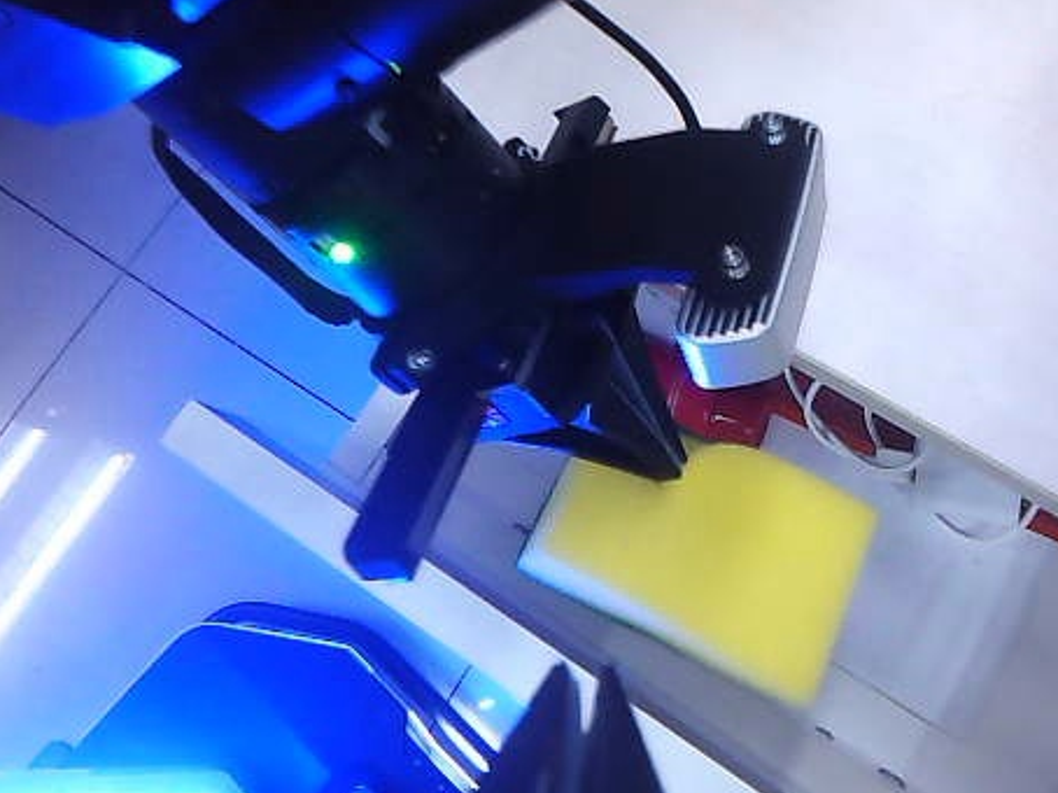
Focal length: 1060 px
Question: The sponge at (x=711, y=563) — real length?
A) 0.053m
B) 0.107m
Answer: B)

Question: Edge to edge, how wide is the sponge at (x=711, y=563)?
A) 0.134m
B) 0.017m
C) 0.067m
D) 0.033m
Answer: C)

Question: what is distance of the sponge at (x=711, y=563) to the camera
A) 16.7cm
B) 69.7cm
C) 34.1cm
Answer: C)

